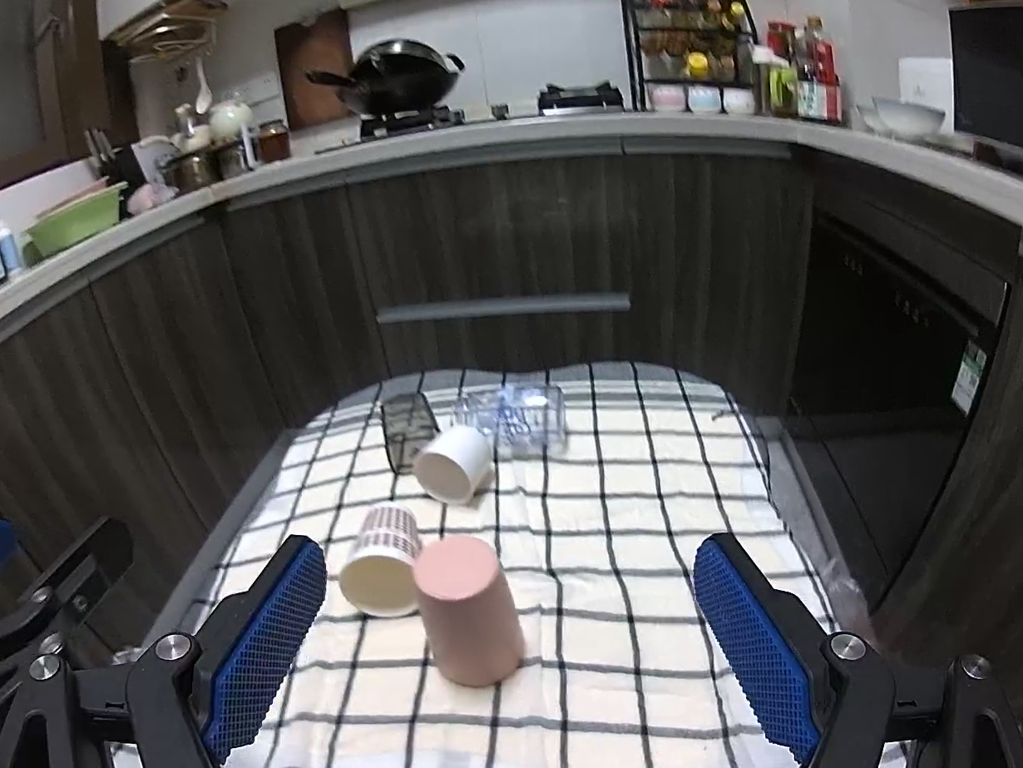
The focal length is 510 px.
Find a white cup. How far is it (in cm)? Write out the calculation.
Pixel: (452, 465)
Edge pixels: (431, 497), (475, 429)
Apparent span = sqrt((475 - 431)**2 + (497 - 429)**2) = 81 px
Actual span ~ 8.6 cm
Distance from the camera = focal length * actual span / apparent span = 510 * 8.6 / 81 = 54.1 cm
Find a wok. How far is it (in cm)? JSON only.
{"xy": [397, 74], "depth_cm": 102.3}
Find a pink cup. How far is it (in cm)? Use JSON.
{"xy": [467, 604], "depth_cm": 30.5}
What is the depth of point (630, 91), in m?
1.31
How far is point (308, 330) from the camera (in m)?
1.24
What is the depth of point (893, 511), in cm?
63.3
